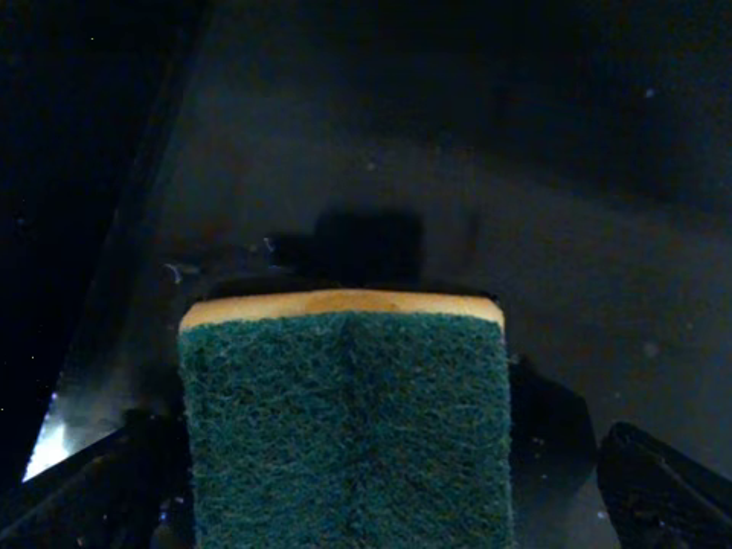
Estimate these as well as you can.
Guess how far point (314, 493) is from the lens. 0.080 metres
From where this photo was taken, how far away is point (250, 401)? 0.079 metres
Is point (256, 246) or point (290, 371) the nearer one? point (290, 371)
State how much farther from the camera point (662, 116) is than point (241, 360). 0.027 metres
